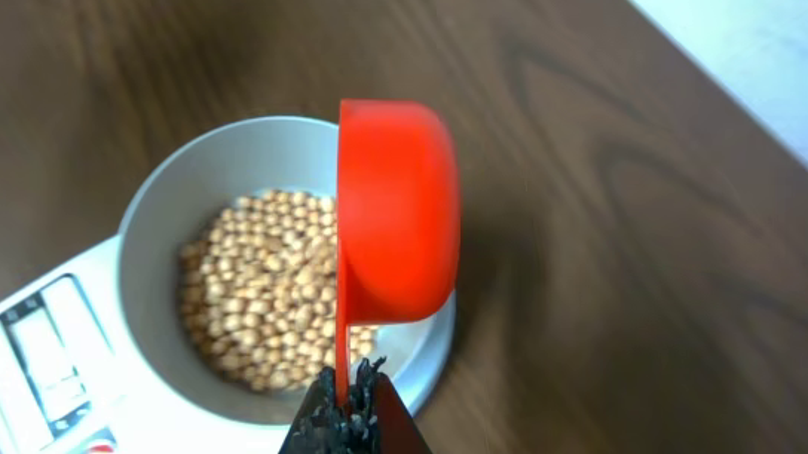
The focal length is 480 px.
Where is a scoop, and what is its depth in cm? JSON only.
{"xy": [398, 199], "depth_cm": 11.2}
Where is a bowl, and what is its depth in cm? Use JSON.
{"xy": [271, 152], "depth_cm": 20.8}
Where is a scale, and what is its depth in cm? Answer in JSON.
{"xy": [115, 447], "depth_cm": 21.2}
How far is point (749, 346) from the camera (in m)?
0.262
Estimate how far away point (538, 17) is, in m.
0.333
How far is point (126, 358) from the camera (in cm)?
22.2
